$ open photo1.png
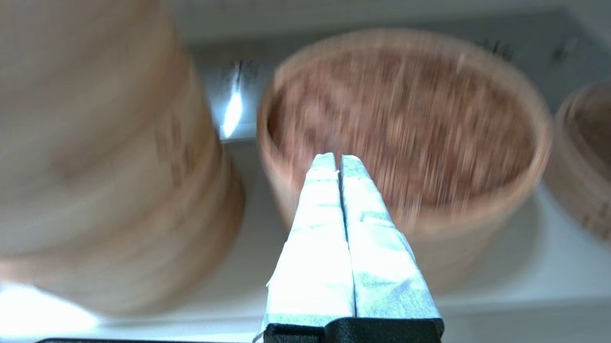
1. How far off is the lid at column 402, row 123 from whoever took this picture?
0.302 m
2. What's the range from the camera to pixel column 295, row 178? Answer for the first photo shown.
0.270 m
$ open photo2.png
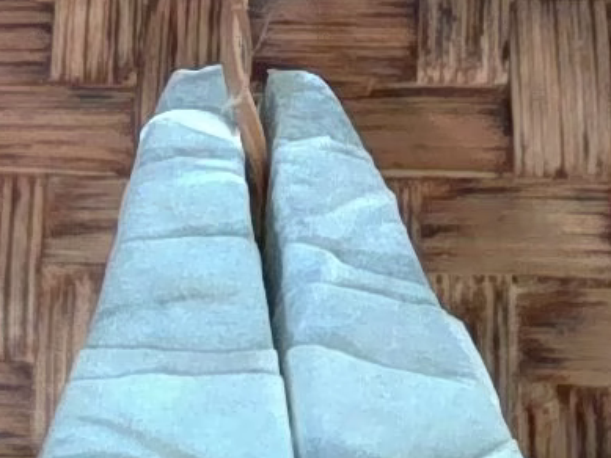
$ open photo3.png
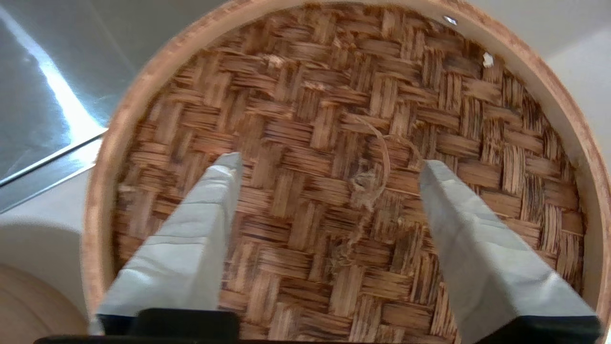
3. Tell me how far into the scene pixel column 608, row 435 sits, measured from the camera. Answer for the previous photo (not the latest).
0.152 m
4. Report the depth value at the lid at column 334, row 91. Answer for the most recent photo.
0.173 m
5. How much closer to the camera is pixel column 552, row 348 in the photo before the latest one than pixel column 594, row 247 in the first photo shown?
0.223 m
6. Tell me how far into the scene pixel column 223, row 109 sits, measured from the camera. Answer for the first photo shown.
0.605 m
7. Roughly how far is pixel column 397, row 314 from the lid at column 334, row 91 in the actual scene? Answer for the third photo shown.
0.123 m
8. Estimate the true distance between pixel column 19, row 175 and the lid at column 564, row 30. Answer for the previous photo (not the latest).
0.088 m
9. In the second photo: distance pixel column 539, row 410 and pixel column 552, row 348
0.009 m
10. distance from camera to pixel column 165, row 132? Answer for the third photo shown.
0.172 m
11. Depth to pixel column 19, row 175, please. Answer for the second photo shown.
0.160 m
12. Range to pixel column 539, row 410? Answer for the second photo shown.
0.152 m
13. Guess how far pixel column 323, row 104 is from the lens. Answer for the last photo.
0.172 m
